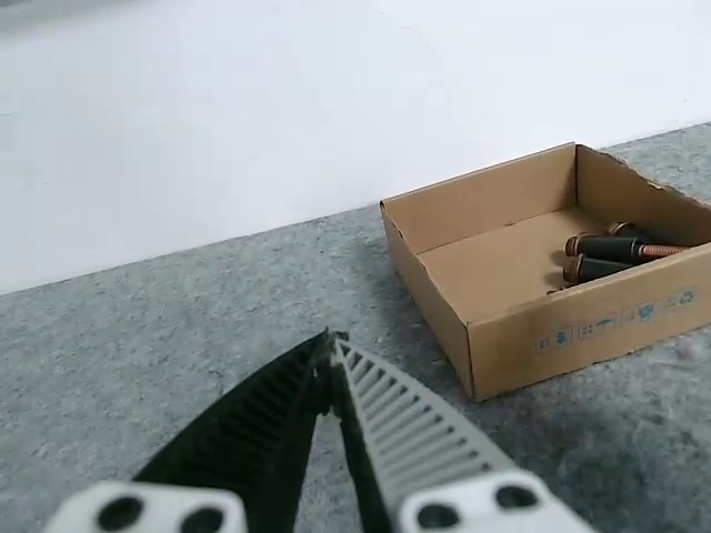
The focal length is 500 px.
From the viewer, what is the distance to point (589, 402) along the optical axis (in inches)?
9.33

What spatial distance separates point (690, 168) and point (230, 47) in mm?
367

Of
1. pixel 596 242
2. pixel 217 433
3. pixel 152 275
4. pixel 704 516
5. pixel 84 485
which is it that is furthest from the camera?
pixel 152 275

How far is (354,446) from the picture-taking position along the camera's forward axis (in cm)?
9.8

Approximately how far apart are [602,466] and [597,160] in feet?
0.70

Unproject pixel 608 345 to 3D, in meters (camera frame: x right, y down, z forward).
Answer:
(0.124, 0.039, 0.248)

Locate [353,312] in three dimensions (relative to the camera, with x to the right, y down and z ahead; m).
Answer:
(-0.002, 0.030, 0.334)

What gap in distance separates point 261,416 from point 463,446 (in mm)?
40

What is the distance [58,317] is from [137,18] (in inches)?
9.70

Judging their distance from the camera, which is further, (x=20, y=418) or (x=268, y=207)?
(x=268, y=207)

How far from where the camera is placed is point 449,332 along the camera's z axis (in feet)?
0.84

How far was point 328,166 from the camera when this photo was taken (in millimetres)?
439

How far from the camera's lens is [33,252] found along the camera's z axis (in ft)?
1.51

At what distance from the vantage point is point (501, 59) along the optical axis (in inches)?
15.89

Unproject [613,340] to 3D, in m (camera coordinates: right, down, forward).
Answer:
(0.126, 0.036, 0.247)

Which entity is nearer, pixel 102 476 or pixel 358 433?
pixel 358 433

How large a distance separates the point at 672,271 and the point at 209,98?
343 mm

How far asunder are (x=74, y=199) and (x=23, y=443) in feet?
0.72

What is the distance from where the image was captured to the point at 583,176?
361 millimetres

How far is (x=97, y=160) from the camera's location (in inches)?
16.60

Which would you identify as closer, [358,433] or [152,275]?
[358,433]

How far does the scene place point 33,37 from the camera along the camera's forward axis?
37.0 cm

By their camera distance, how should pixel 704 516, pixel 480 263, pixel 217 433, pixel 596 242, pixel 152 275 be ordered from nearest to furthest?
pixel 217 433 < pixel 704 516 < pixel 596 242 < pixel 480 263 < pixel 152 275
